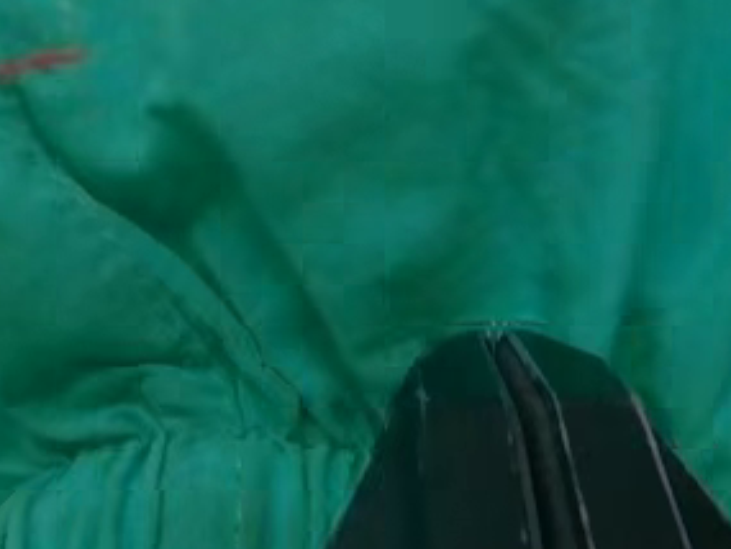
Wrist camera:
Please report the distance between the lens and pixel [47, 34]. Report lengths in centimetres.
Roughly 9.7 centimetres from the viewpoint.

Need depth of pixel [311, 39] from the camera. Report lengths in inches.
Pixel [311, 39] sits about 3.6 inches away.

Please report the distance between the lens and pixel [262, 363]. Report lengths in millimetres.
The depth is 96 millimetres.

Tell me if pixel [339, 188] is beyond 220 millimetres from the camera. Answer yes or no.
No

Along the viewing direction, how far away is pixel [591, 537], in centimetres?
It's about 6.4 centimetres away.

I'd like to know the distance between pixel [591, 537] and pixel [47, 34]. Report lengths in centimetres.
Close to 6.8 centimetres.

